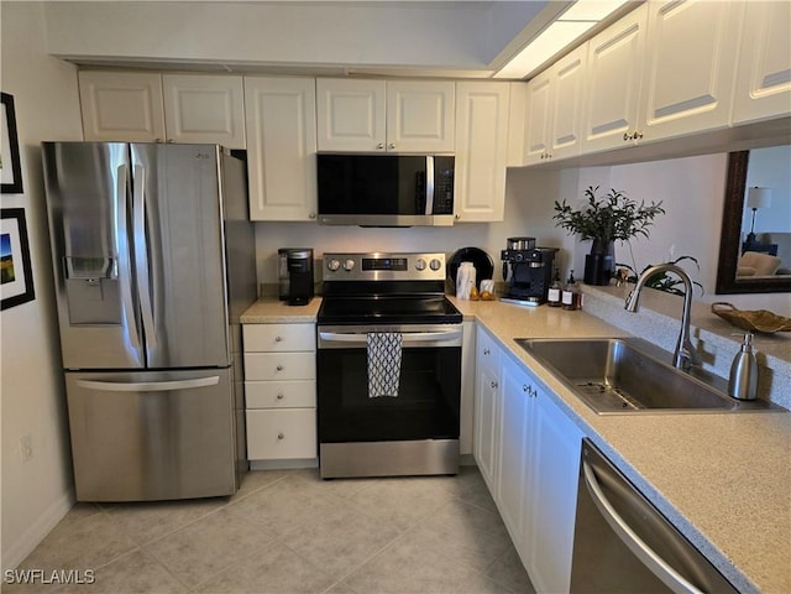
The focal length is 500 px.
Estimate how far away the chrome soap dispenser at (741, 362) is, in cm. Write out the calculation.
Opposite edges: (747, 332), (741, 400)
True size ~ 20.3 cm
Size in the image = sqrt((747 - 741)**2 + (400 - 332)**2) = 68 px
Distance from the camera = focal length * true size / size in the image = 500 * 20.3 / 68 = 149.3 cm
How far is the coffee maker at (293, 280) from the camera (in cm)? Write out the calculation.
Opposite edges: (295, 248), (296, 305)
True size ~ 33.1 cm
Size in the image = sqrt((296 - 295)**2 + (305 - 248)**2) = 57 px
Distance from the camera = focal length * true size / size in the image = 500 * 33.1 / 57 = 290.4 cm
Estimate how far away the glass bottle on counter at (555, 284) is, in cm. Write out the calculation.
Opposite edges: (557, 267), (552, 306)
True size ~ 22.3 cm
Size in the image = sqrt((557 - 552)**2 + (306 - 267)**2) = 39 px
Distance from the camera = focal length * true size / size in the image = 500 * 22.3 / 39 = 285.9 cm
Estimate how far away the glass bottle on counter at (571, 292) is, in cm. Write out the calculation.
Opposite edges: (573, 270), (571, 310)
True size ~ 22.2 cm
Size in the image = sqrt((573 - 571)**2 + (310 - 270)**2) = 40 px
Distance from the camera = focal length * true size / size in the image = 500 * 22.2 / 40 = 277.5 cm
